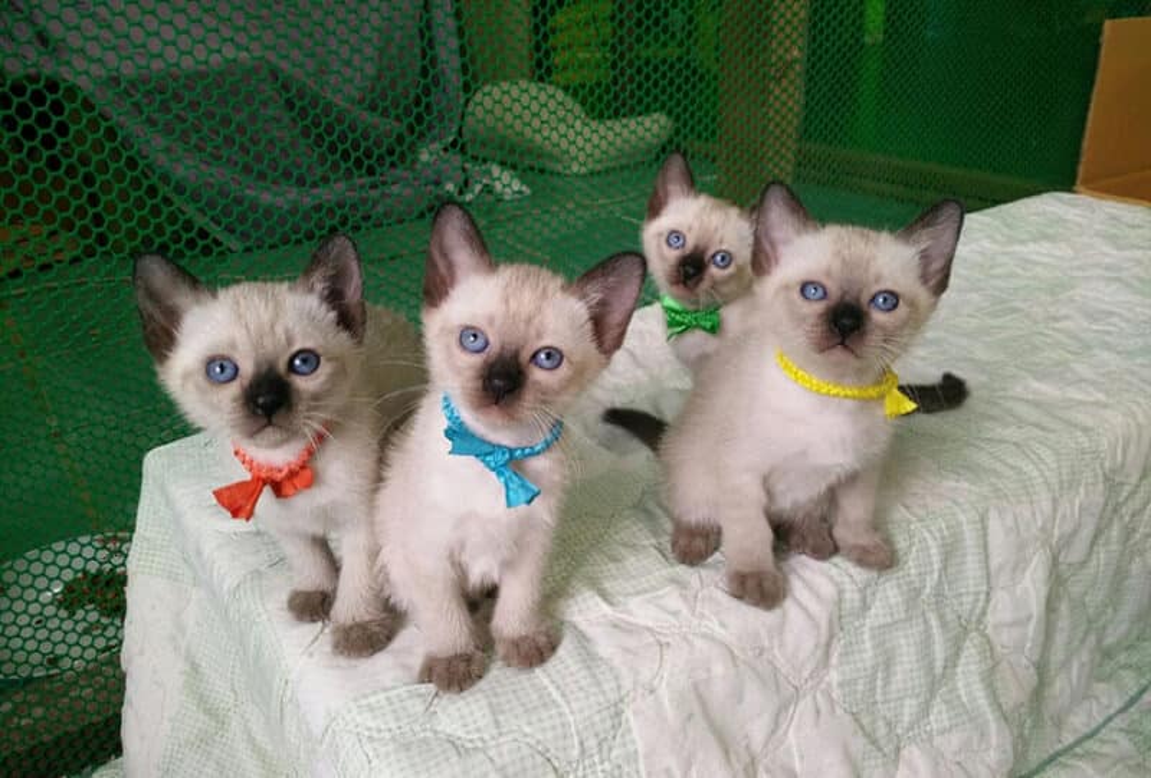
[request] How wide does the hand have to open to take the kitten with yellow bow at 804,391?
[reply] Close to 9.2 cm.
[request] For a two-finger grasp, how wide is the kitten with red bow at 294,414?
[reply] That'd be about 9.2 cm.
